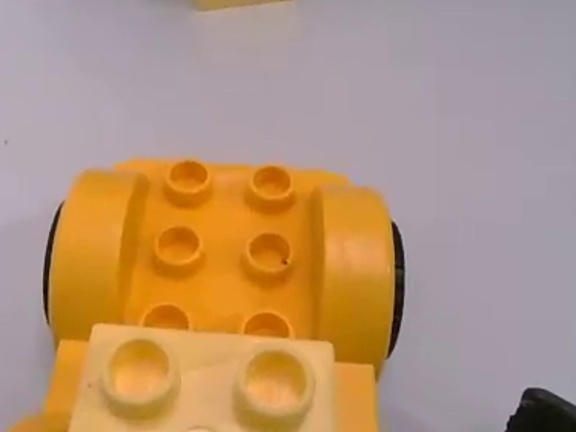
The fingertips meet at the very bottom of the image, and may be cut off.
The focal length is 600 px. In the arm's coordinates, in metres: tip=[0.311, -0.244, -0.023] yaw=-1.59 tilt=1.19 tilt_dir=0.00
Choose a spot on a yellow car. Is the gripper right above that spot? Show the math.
Yellow car: pixel (225, 246)
Where the gripper would land: (217, 421)
Error right in the picture ≈ 0.002 m
Error up in the picture ≈ 0.028 m
Picture right, in the arm's axes = (cos(yaw), sin(yaw)) = (cos(-1.59), sin(-1.59)) = (-0.019, -1.000)
Picture up, in the arm's axes = (-sin(yaw), cos(yaw)) = (1.000, -0.019)
Move = error right × picture right + error up × picture up = 0.002 × (-0.019, -1.000) + 0.028 × (1.000, -0.019) = (0.028, -0.003) m
Target = tip + move = (0.311, -0.244) + (0.028, -0.003) = (0.339, -0.247) m
Length of the move = √(0.028² + (-0.003)²) = 0.028 m
Lined up (within 0.02 m)? 0.028 ≥ 0.02, so no
